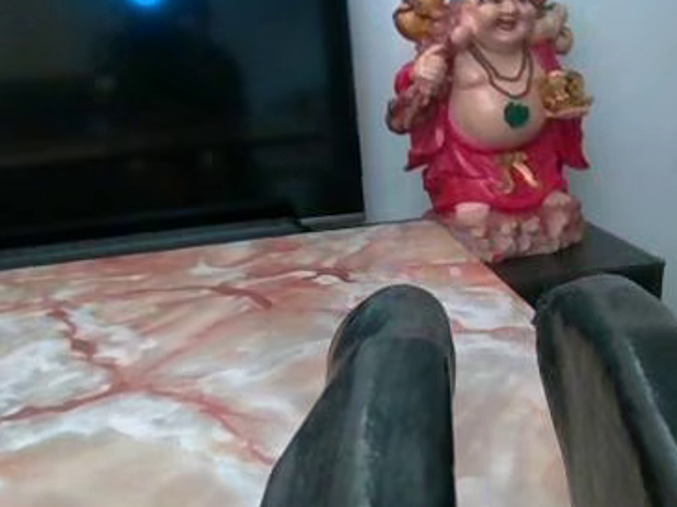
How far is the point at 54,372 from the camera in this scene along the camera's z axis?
53.1cm

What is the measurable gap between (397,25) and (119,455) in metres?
0.981

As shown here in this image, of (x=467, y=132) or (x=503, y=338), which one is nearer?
(x=503, y=338)

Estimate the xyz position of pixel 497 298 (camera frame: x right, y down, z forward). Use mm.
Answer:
(129, 36, 597)

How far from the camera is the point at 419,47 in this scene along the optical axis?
1216mm

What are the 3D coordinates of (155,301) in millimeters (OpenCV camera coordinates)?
(-158, 43, 663)

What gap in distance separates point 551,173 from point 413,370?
124.5cm

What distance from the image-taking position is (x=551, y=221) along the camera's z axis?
4.034ft

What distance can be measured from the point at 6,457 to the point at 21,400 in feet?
0.247

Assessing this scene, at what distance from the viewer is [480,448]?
38.3 centimetres

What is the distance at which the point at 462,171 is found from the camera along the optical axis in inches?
48.37

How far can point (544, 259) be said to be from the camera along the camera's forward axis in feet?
3.976

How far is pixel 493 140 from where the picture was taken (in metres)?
1.202

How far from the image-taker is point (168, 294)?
2.244 feet

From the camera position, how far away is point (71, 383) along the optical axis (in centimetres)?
51.0

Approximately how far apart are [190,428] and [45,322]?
264 millimetres

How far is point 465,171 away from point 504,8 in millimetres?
254

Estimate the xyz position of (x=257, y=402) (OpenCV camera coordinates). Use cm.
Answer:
(-4.9, 9.1, 45.5)

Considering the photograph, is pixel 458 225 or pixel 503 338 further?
pixel 458 225

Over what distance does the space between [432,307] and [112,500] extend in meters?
0.318
